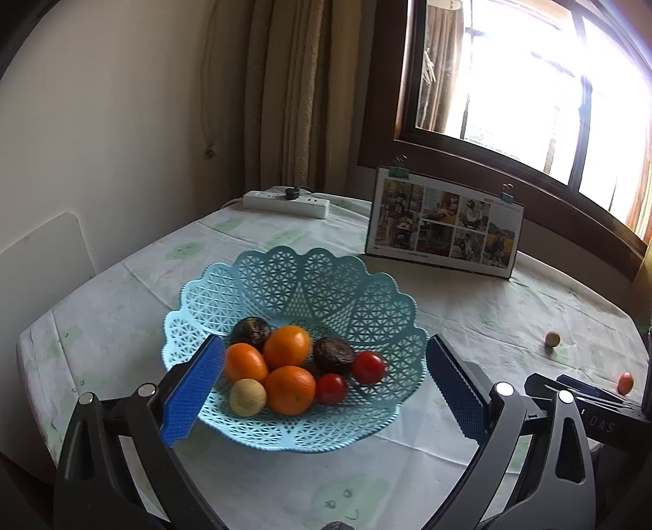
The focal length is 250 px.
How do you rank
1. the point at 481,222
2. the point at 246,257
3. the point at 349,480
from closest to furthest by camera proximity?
the point at 349,480
the point at 246,257
the point at 481,222

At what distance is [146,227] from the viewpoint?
0.594 m

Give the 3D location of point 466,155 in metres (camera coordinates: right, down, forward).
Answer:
(0.507, -0.396, 0.715)

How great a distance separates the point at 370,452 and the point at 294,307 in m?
0.170

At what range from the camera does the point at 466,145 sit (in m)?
0.706

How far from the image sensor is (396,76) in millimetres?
609

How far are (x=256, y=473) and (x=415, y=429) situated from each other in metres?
0.130

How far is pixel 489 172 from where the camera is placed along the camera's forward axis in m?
0.624

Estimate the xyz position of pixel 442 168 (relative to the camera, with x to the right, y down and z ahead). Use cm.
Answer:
(38.8, -32.1, 70.2)

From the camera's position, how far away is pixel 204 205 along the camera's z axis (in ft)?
2.510

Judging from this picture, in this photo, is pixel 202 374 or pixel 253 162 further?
pixel 253 162

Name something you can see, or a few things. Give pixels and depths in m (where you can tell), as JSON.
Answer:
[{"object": "pale yellowish fruit", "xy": [247, 396], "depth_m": 0.146}, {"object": "small tan fruit", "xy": [552, 339]}, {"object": "photo board", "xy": [444, 224], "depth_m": 0.372}, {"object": "power strip", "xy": [285, 203], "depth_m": 0.502}, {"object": "table", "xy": [469, 310], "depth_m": 0.302}, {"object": "blue lattice fruit basket", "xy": [298, 351], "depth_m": 0.191}]

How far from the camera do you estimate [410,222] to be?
378mm

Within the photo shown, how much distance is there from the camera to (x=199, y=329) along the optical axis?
7.95 inches

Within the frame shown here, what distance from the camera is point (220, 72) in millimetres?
569

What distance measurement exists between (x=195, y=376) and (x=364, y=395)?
0.457ft

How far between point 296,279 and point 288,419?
156 millimetres

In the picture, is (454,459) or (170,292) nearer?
(454,459)
